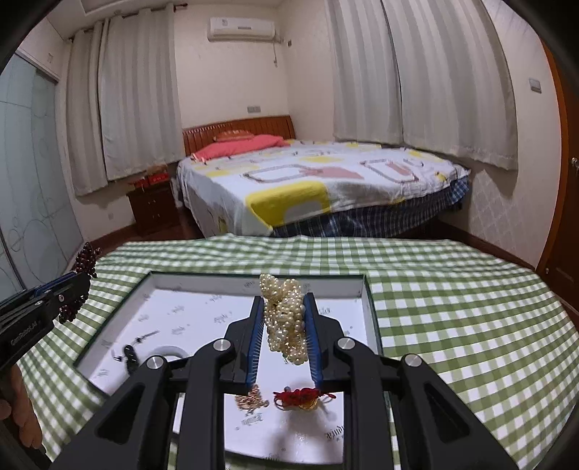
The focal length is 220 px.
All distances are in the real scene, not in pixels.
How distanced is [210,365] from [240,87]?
9.623ft

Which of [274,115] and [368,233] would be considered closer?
[368,233]

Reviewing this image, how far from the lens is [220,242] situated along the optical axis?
473mm

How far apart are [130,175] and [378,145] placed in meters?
2.417

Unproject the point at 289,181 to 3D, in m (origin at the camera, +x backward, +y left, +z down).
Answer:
(-0.596, -0.021, -0.183)

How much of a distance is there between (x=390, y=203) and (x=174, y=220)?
2003mm

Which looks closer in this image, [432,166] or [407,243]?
[407,243]

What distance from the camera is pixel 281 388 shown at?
178 mm

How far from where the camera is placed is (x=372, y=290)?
279mm

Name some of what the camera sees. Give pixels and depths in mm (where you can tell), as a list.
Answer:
- red knotted charm (300, 396): 156 mm
- white bangle (166, 353)
- gold-coloured chain (251, 399)

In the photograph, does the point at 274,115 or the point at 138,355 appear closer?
the point at 138,355

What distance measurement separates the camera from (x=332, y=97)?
187.9cm

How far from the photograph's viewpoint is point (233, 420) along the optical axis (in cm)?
14.9

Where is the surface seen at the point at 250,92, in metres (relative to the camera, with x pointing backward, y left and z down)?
(-2.246, 0.387, -1.929)

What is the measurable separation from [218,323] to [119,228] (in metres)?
2.564

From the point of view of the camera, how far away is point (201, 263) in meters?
0.392

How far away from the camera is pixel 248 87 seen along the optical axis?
7.211ft

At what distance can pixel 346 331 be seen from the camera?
22.8cm
